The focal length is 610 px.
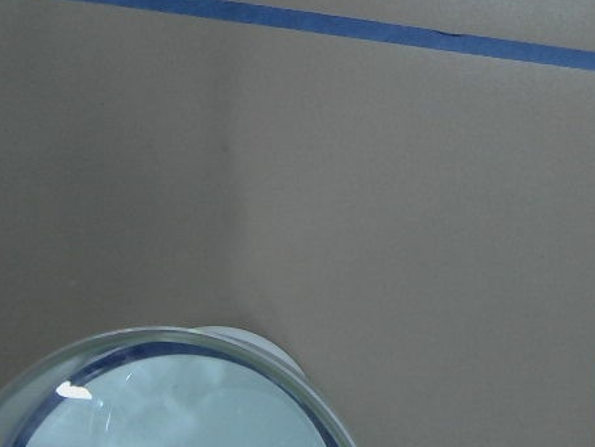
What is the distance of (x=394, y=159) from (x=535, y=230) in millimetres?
77

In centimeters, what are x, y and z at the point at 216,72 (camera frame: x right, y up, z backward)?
(-3.8, 7.1, -29.1)

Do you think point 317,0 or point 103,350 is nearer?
point 103,350

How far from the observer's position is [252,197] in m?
0.287

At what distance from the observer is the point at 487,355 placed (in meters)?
0.285

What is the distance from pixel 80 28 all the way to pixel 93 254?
0.106 meters

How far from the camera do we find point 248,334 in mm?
280

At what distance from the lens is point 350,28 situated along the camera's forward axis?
0.966 ft

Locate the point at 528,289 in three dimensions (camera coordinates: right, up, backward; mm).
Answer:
(111, -32, -288)

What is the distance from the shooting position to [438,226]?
0.289 m

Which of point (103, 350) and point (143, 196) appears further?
point (143, 196)

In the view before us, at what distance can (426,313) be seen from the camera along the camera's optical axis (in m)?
0.286

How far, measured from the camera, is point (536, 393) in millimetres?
284

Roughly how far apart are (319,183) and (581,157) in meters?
0.130

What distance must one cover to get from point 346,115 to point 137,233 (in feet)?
0.367

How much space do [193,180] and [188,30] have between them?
72 mm

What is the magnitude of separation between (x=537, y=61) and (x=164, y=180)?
19.1 cm

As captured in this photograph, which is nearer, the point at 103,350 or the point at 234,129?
the point at 103,350

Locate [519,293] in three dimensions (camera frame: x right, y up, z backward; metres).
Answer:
(0.106, -0.034, -0.287)

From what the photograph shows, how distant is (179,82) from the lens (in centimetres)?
29.0

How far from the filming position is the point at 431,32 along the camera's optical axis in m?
0.296
